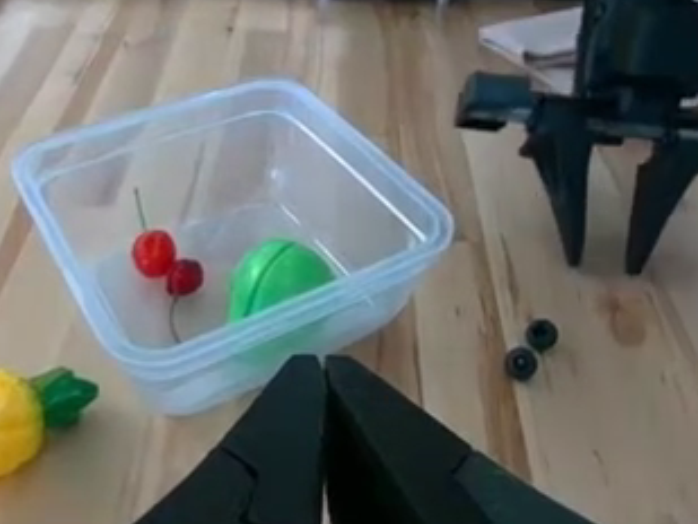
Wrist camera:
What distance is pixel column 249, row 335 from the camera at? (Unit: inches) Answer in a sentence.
From the lens, pixel column 249, row 335 is about 11.6 inches away.
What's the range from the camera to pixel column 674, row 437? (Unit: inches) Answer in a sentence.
From the look of it, pixel column 674, row 437 is 13.6 inches from the camera.
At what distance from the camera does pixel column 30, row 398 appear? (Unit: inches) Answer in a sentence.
The z-distance from the camera to pixel column 30, row 398 is 11.5 inches.
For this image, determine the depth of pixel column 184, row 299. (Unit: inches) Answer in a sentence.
Measured from the camera, pixel column 184, row 299 is 15.0 inches away.
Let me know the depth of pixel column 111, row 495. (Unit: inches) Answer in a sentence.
The distance between the lens and pixel column 111, row 495 is 11.7 inches.
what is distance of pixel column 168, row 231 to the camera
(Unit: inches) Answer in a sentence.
Pixel column 168, row 231 sits 16.6 inches from the camera.
